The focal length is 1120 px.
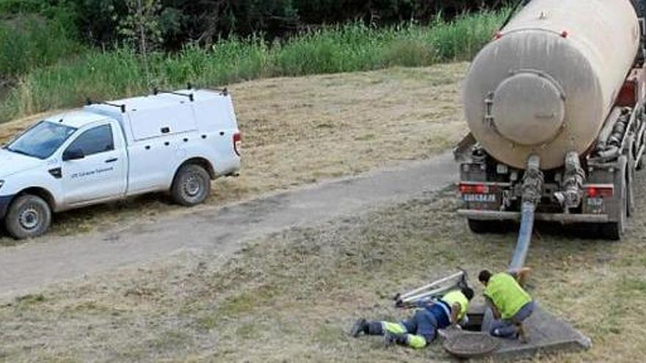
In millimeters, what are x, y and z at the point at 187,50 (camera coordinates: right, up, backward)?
(-4434, 4302, -36719)

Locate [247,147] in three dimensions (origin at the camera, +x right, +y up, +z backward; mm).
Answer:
(-1574, 715, -23234)

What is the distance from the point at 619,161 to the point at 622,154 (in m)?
0.36

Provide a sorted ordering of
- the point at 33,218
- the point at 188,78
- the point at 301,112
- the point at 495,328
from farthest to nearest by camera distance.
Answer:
the point at 188,78, the point at 301,112, the point at 33,218, the point at 495,328

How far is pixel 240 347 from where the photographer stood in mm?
11531

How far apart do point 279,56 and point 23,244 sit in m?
17.3

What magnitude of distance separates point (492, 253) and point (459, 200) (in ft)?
9.06

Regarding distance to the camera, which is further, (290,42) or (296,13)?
(296,13)

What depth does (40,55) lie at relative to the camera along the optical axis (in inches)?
1738

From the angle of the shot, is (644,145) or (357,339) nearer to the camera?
(357,339)

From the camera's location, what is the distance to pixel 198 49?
36188 mm

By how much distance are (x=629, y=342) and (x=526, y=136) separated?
11.0ft

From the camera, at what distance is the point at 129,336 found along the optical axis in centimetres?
1206

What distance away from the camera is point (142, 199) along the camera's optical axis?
18.8 metres

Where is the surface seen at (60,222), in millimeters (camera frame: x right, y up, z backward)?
(-4099, -642, -17516)

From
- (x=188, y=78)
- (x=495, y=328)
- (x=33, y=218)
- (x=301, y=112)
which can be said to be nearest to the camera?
(x=495, y=328)

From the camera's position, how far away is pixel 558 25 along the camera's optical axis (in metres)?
14.3

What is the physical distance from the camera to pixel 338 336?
11.8 meters

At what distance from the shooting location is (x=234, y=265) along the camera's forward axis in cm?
1460

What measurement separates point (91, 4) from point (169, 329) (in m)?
36.4

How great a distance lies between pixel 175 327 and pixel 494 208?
485 centimetres

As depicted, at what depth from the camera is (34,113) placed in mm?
28328
